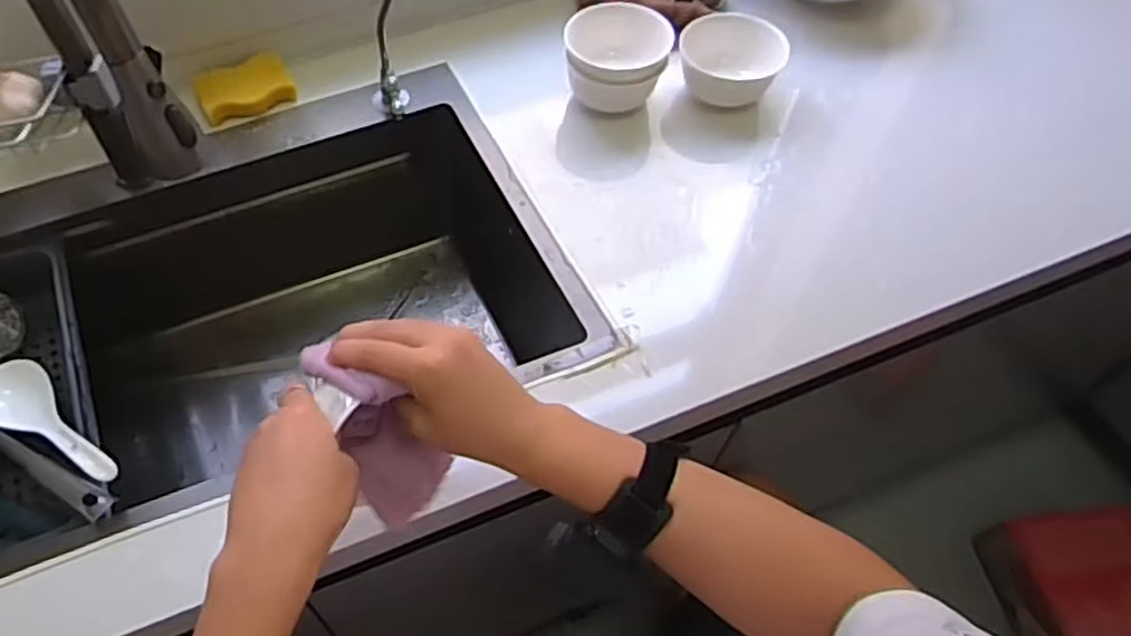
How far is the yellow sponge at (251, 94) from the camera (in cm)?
89.3
